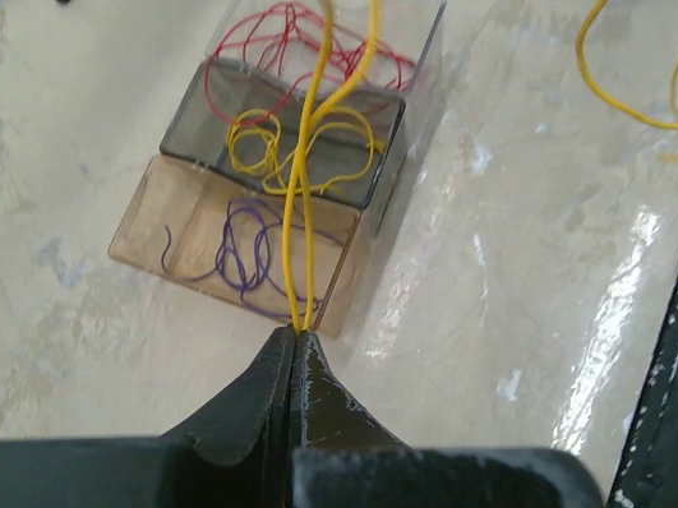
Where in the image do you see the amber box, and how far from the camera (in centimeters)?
(143, 217), 35.4 centimeters

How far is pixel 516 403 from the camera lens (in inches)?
12.46

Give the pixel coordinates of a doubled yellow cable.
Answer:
[303, 169]

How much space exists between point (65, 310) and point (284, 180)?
0.706 feet

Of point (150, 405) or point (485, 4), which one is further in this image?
point (485, 4)

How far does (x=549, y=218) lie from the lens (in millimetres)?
349

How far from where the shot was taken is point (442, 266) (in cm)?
35.4

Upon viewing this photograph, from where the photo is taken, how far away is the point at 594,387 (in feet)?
1.02

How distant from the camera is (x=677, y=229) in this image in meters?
0.33

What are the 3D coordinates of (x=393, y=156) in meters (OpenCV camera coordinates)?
(0.037, -0.066, 0.338)

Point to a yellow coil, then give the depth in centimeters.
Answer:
[253,141], 39.9 centimeters

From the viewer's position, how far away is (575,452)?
301 mm

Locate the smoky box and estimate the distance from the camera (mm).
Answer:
[194,107], 368 mm

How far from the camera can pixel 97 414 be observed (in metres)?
0.37

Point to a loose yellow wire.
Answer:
(582, 54)

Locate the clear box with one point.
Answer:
(424,38)

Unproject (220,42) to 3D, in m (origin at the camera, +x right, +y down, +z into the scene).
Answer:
(-0.111, -0.197, 0.461)

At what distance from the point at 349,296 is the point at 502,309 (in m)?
0.10

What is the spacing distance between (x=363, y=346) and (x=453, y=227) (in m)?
0.11

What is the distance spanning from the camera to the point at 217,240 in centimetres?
39.7

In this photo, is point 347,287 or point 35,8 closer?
point 347,287

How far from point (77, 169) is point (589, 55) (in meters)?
0.45

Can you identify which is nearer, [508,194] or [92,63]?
[508,194]
